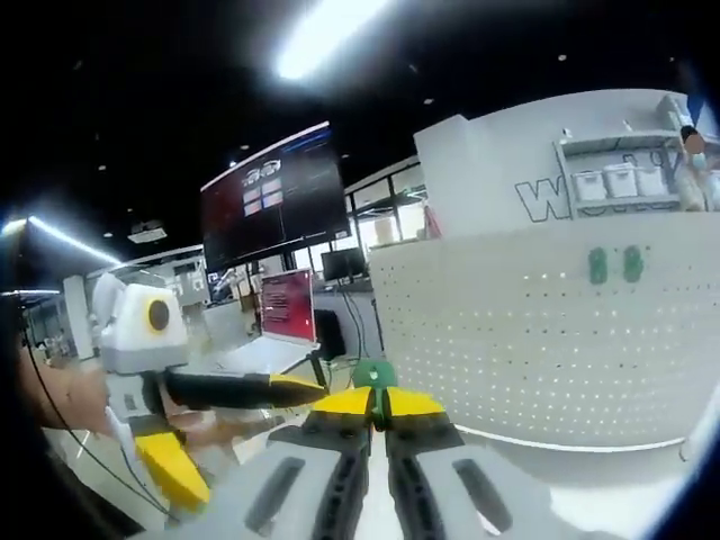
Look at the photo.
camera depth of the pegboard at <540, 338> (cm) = 25.8
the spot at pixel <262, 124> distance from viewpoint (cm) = 197.0
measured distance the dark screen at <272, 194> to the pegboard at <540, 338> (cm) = 73.1
